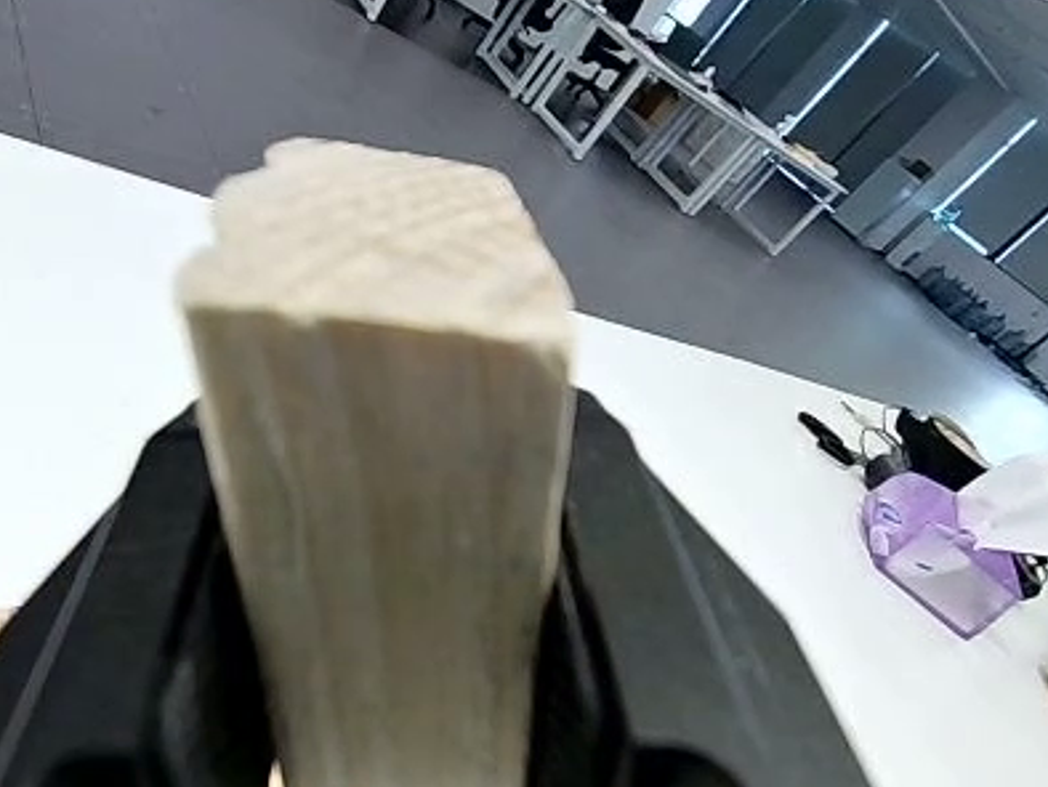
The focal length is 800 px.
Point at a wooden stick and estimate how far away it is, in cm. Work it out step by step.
Pixel: (376, 668)
Edge pixels: (242, 584), (554, 532)
Apparent size = √((554 - 242)² + (584 - 532)²) = 316 px
Real size ≈ 2.4 cm
Depth = focal length × real size / apparent size = 800 × 2.4 / 316 = 6.1 cm
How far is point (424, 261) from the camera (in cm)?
6.2
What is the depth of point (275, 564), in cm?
6.1
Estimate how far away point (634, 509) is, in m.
0.07
